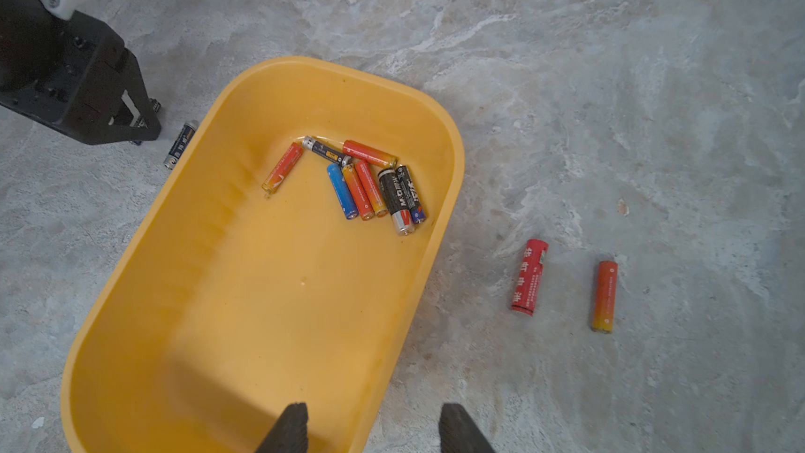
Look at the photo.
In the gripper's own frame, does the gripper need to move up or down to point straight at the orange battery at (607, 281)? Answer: Down
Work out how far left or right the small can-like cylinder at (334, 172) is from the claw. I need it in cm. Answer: Left 3 cm
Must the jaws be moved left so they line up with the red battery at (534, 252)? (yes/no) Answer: No
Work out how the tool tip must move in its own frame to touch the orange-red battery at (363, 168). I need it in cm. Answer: Left 1 cm / up 2 cm / forward 18 cm
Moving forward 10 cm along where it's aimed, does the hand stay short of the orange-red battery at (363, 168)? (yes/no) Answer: Yes
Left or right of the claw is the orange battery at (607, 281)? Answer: Right
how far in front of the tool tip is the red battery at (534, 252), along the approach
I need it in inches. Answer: 5 in
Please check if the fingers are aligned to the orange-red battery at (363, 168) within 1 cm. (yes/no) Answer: No
